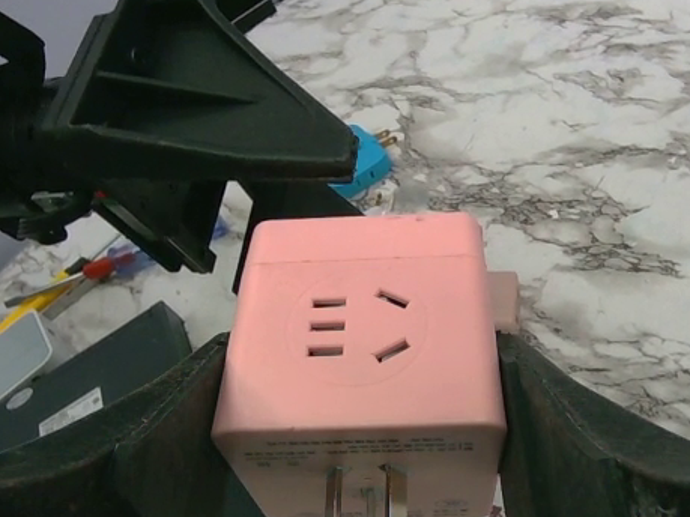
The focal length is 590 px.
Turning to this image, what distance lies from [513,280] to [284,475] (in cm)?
23.6

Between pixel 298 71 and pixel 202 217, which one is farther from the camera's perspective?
pixel 298 71

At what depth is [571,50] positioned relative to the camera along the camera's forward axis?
1.587 ft

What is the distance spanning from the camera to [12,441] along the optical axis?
40.2 cm

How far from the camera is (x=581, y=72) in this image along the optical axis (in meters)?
0.462

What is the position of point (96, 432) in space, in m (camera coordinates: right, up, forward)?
(-0.037, -0.026, 0.091)

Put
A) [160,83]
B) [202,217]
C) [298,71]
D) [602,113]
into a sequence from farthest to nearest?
1. [298,71]
2. [602,113]
3. [202,217]
4. [160,83]

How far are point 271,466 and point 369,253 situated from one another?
0.172 ft

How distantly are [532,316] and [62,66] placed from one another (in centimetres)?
55.0

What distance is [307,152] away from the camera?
162 mm

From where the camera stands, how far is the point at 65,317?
0.507m

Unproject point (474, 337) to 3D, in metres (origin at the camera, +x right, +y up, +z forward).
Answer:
(0.027, -0.016, 0.121)

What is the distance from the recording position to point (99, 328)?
481 millimetres

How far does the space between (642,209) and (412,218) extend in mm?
274

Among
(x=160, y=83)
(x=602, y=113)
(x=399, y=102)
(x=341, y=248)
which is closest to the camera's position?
(x=341, y=248)

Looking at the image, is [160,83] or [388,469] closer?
[388,469]

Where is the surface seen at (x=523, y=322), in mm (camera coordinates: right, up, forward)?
(106, -38, 341)

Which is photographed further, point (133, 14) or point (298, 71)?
point (298, 71)

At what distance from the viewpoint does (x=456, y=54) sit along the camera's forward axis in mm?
541

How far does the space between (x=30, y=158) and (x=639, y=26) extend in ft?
1.510

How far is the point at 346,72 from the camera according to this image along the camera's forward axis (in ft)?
1.934

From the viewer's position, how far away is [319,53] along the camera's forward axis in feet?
2.080

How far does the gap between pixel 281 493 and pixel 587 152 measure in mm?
353
